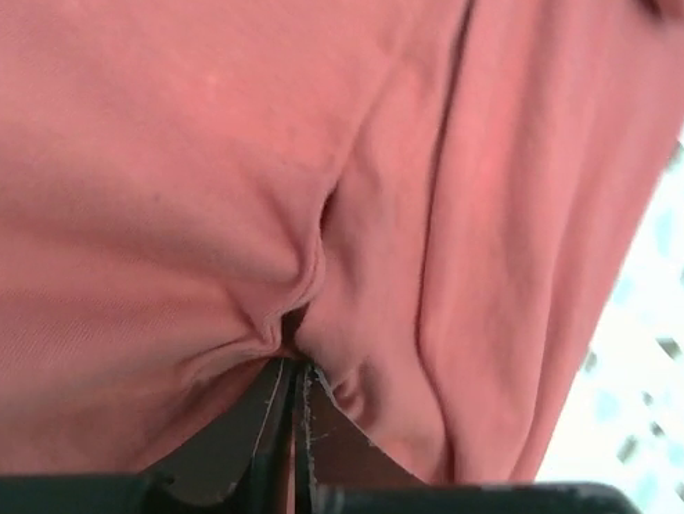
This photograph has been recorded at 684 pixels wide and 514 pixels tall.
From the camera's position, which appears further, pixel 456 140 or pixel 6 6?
pixel 456 140

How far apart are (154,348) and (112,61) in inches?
2.58

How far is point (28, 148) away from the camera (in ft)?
0.363

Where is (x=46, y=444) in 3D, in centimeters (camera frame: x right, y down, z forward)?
(-6.9, 4.4, 12.0)

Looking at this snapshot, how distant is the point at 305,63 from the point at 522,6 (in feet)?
0.254

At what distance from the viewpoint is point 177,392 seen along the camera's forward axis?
0.433ft

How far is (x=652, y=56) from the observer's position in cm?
20.1

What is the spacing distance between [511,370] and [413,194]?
6.3 cm

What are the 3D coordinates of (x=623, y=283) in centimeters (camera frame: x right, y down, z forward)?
(11.1, 1.1, 21.6)

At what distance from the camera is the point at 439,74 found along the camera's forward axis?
0.522ft

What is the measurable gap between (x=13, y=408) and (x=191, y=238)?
0.177 ft

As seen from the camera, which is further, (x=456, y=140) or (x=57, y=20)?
(x=456, y=140)

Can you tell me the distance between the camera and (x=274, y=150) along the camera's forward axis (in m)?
0.139

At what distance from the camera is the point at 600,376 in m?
0.215

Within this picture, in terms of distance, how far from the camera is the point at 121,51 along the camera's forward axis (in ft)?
0.398

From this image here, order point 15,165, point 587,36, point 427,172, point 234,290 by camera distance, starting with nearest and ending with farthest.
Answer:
1. point 15,165
2. point 234,290
3. point 427,172
4. point 587,36

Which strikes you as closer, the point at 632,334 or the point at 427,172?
the point at 427,172

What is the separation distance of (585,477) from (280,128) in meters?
0.185

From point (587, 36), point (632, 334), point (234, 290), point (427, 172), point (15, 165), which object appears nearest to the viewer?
point (15, 165)

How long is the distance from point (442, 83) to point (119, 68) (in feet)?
0.290

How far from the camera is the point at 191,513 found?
0.039 metres

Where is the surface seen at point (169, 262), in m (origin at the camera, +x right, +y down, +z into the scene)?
(-0.041, 0.001, 0.127)

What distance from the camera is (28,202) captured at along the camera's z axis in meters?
0.113
